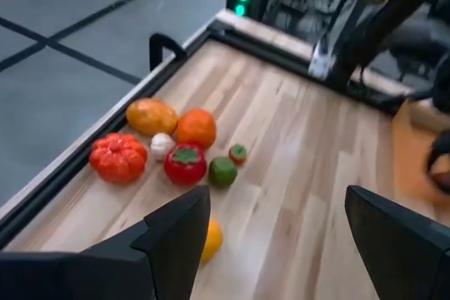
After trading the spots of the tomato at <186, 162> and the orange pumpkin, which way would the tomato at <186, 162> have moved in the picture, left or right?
Left
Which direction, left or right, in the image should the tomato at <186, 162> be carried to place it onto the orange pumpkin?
Left
